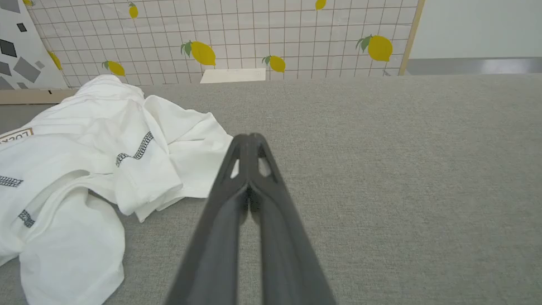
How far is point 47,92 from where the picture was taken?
100.7cm

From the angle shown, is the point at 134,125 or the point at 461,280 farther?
the point at 134,125

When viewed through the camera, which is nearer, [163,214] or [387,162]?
[163,214]

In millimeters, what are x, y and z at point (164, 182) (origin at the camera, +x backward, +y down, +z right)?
(-233, 26, -93)

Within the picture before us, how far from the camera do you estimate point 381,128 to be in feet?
1.11

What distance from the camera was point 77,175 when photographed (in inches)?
9.58

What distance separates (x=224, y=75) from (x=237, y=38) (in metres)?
0.13

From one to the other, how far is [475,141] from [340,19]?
2.148 feet

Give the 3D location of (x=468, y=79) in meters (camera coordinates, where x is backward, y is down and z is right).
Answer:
(-0.446, -0.115, 0.308)

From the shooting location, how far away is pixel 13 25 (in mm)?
800

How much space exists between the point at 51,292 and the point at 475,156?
0.40 metres

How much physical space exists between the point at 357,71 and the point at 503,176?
0.75 m

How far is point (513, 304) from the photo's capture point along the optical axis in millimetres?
206

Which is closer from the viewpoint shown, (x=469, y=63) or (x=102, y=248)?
(x=102, y=248)

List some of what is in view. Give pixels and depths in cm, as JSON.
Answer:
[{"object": "garment", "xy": [67, 177], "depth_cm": 23.4}]

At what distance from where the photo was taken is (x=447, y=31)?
1058 millimetres

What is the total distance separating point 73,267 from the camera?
0.19m

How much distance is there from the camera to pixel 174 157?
10.38 inches
